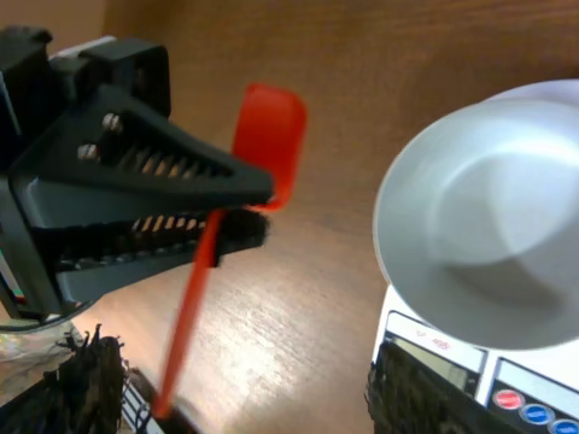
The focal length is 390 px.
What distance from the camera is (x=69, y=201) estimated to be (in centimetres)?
11.0

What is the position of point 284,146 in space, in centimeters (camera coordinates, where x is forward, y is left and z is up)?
(15.6, 0.3, 2.8)

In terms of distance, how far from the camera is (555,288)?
21.5 cm

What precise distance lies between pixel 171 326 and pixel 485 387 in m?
0.401

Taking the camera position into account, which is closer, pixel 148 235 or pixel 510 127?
pixel 148 235

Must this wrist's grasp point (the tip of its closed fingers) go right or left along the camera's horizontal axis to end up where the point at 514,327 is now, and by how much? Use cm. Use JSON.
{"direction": "right", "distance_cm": 12.3}

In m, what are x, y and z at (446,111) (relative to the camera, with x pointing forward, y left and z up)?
(0.300, -0.115, 0.078)

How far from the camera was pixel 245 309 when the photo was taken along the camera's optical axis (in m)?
0.435

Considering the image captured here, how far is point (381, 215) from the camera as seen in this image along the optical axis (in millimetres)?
237

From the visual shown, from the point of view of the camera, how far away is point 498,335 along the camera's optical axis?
0.203 metres

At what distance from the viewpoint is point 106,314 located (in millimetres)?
682

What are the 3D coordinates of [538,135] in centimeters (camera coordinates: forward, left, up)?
(21.2, -12.7, 4.2)

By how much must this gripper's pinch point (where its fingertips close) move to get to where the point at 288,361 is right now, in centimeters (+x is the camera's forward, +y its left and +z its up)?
(29.3, -0.8, -10.8)

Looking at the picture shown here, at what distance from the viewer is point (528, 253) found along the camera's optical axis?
0.224 meters

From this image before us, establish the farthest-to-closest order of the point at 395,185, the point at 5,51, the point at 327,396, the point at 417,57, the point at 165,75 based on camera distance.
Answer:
1. the point at 327,396
2. the point at 417,57
3. the point at 395,185
4. the point at 165,75
5. the point at 5,51

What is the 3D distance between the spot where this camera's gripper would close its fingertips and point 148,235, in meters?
0.071

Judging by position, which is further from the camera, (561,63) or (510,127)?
(561,63)

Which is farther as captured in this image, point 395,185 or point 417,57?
point 417,57

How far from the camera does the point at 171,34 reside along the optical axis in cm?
57.3

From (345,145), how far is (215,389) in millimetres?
323

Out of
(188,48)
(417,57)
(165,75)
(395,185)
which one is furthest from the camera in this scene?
(188,48)

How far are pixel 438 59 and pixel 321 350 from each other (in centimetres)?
26.1

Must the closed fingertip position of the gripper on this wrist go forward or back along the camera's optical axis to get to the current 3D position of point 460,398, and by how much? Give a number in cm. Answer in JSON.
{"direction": "back", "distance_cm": 2.6}

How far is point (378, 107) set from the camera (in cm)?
33.8

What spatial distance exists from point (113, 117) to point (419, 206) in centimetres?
19.0

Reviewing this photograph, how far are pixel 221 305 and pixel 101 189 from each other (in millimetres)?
370

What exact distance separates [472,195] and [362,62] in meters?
0.168
